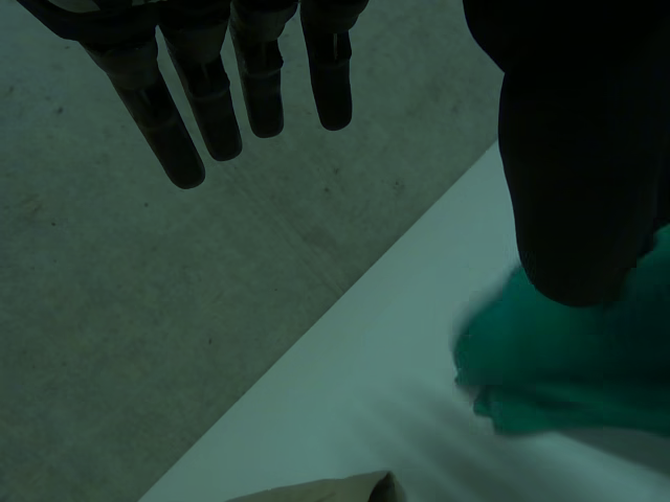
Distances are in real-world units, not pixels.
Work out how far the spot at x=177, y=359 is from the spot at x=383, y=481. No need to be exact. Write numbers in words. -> Four hundred forty-nine millimetres.
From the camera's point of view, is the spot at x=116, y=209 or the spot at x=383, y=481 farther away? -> The spot at x=116, y=209.
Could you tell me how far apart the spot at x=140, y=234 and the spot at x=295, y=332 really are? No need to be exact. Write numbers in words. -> Two hundred eighty-four millimetres.
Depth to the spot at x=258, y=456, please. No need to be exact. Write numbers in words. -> Four hundred eighty-seven millimetres.
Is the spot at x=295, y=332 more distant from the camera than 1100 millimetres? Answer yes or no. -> No.
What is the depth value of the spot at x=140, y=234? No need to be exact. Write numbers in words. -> Six hundred six millimetres.
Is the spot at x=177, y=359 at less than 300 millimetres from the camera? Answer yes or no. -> No.
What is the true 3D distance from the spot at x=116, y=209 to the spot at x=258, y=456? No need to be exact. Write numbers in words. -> Three hundred ninety-six millimetres.
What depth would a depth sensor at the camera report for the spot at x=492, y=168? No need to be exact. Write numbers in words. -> Seven hundred twelve millimetres.
